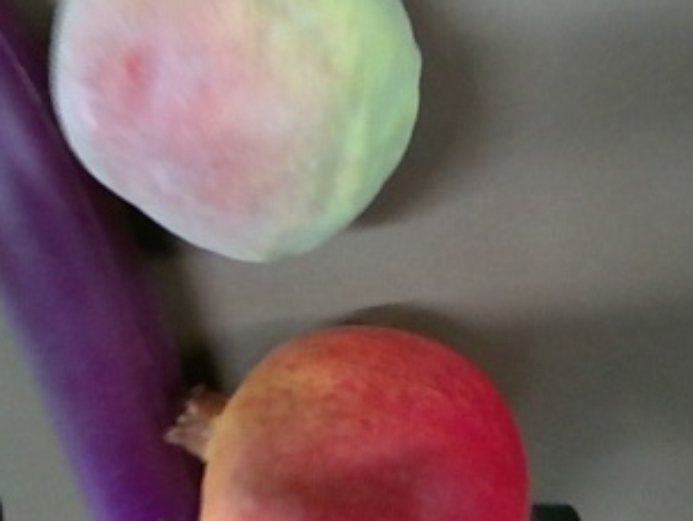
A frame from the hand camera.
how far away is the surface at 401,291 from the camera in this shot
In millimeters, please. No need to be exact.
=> about 239 mm
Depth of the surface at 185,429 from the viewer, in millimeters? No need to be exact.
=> about 238 mm
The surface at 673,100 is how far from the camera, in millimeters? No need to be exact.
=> about 207 mm
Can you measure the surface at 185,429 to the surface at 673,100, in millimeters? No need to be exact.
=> about 148 mm
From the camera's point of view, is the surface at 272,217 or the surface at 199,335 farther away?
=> the surface at 199,335
